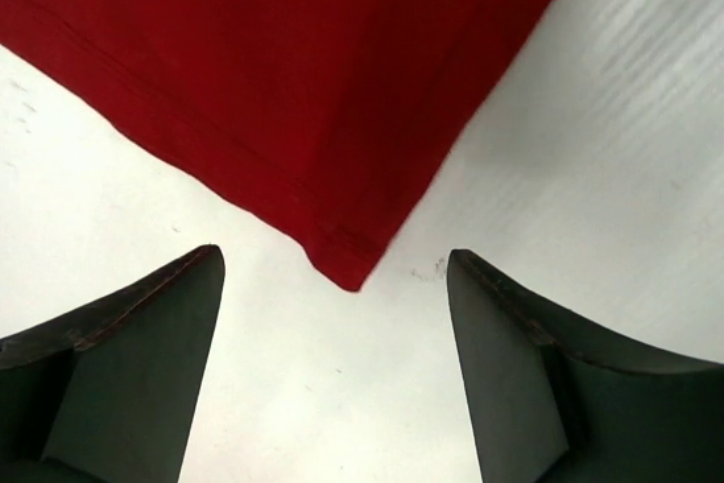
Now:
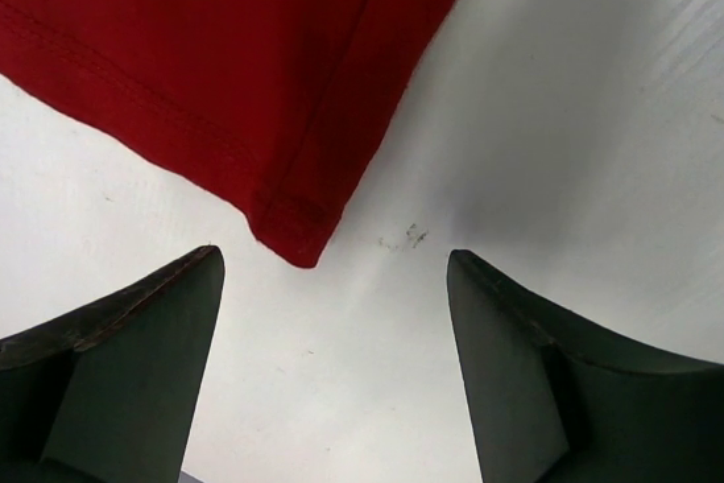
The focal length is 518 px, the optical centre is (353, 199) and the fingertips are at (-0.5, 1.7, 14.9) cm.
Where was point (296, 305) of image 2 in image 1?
[334, 326]
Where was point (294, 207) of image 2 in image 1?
[351, 241]
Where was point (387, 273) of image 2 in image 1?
[417, 299]
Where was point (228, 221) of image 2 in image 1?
[285, 251]
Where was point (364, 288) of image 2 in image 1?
[396, 312]
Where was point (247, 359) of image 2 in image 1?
[279, 377]
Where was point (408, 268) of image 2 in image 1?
[434, 295]
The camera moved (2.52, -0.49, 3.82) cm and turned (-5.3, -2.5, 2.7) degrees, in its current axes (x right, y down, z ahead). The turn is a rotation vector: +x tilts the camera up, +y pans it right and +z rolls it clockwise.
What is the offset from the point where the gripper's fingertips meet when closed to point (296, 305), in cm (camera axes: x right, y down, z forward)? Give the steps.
Same point in image 1: (334, 326)
Lens distortion: small
Corrected for the turn = (334, 326) rotated by (5.3, 2.5, -2.7) degrees = (362, 276)
Disparity in x = 362 - 296 = 66 px
Pixels from centre = 362 - 353 = 9 px
Depth = (focal length · move right - pixels from centre · move ahead) / disparity = (518 · 2.52 - 9 · 3.82) / 66 = (1305.36 - 34.38) / 66 = 1270.98 / 66 = 19.3 cm
Right of the camera = (x - centre x) · depth / focal length = (296 - 353) · 19.3 / 518 = -2.1 cm
Down from the camera = (y - centre y) · depth / focal length = (305 - 199) · 19.3 / 518 = 3.9 cm
From the fingertips = (right, down, depth) - fingertips = (-2.1, 3.9, 19.3) - (-0.5, 1.7, 14.9) = (-1.6, 2.2, 4.4) cm
Between the fingers? no
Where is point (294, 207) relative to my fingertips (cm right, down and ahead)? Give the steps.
Same point in image 1: (351, 241)
Lens distortion: small
Corrected for the turn = (351, 241) rotated by (5.3, 2.5, -2.7) degrees = (374, 193)
Disparity in x = 374 - 294 = 80 px
Pixels from centre = 374 - 353 = 21 px
Depth = (focal length · move right - pixels from centre · move ahead) / disparity = (518 · 2.52 - 21 · 3.82) / 80 = (1305.36 - 80.22) / 80 = 1225.14 / 80 = 15.3 cm
Right of the camera = (x - centre x) · depth / focal length = (294 - 353) · 15.3 / 518 = -1.7 cm
Down from the camera = (y - centre y) · depth / focal length = (207 - 199) · 15.3 / 518 = 0.2 cm
From the fingertips = (right, down, depth) - fingertips = (-1.7, 0.2, 15.3) - (-0.5, 1.7, 14.9) = (-1.2, -1.5, 0.4) cm
Between the fingers? maybe
